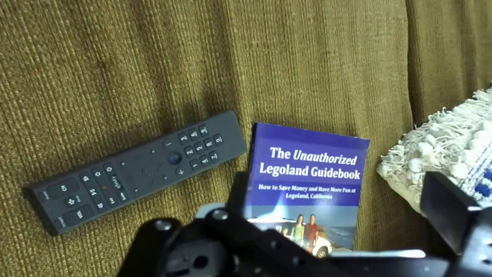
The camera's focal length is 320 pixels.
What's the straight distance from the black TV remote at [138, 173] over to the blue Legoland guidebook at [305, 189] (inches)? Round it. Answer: 7 inches
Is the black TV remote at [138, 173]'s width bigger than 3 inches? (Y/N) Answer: N
